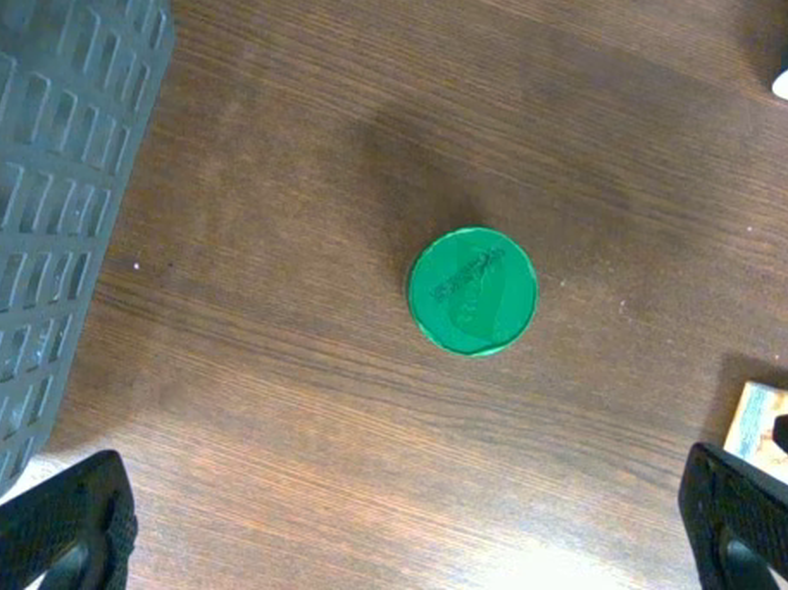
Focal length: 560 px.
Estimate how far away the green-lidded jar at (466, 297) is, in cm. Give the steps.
Actual size ≈ 6.5 cm
Edges: (428, 337), (518, 246)
Apparent size = √((518 − 428)² + (337 − 246)²) = 128 px
Depth = focal length × actual size / apparent size = 560 × 6.5 / 128 = 28.4 cm
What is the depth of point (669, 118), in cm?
37.2
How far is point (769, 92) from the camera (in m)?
0.374
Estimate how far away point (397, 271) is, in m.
0.366
